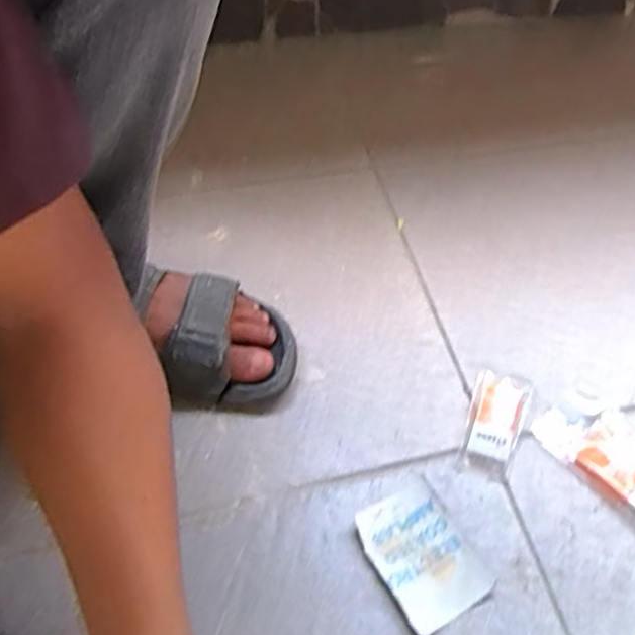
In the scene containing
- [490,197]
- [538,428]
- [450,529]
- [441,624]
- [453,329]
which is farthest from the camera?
[490,197]

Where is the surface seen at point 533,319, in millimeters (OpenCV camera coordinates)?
(222, 2, 583)

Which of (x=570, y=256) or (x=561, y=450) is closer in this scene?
(x=561, y=450)

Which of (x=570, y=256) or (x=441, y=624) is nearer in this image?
(x=441, y=624)

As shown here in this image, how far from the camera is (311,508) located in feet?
1.57

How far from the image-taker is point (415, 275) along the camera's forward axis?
632 mm

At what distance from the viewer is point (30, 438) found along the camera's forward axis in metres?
0.33

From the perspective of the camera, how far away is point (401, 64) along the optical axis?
94.1 cm

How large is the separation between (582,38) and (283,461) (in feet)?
3.01

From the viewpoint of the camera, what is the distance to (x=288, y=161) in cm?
79.5

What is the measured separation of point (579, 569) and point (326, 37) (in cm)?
86.6

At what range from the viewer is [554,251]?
641 mm

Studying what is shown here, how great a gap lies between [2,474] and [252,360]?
21.1cm

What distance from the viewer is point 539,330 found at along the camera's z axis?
57.4 centimetres

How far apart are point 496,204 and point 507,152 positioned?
113 millimetres

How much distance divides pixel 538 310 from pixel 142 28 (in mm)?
450

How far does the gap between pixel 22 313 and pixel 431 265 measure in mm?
429

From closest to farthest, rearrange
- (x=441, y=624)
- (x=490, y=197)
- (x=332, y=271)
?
(x=441, y=624), (x=332, y=271), (x=490, y=197)

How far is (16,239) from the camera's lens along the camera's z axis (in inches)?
11.04

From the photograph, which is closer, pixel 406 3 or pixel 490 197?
pixel 490 197

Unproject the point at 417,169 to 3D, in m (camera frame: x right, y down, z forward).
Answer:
(0.132, -0.187, 0.753)

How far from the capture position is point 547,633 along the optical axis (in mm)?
399

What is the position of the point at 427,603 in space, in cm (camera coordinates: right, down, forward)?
(8.1, 20.4, 41.5)
